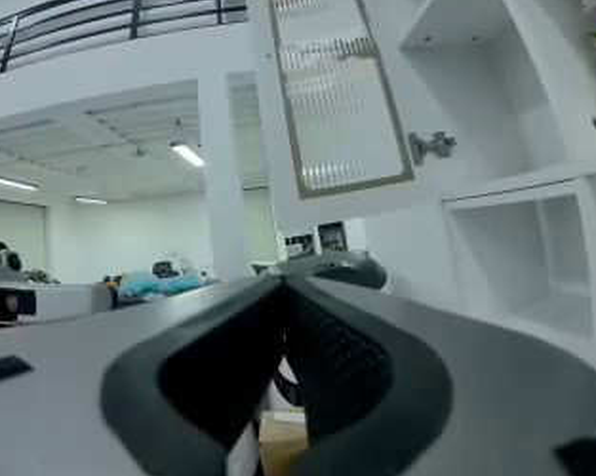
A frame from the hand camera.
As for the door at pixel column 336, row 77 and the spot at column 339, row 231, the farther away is the spot at column 339, row 231.
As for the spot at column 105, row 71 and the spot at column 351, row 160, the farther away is the spot at column 105, row 71.
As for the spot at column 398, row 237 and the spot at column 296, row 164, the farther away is the spot at column 398, row 237.
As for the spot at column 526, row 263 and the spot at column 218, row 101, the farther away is the spot at column 218, row 101.
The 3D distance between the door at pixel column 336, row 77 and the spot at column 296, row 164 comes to 188 millimeters.
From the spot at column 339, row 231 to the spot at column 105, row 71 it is 5623 millimeters.
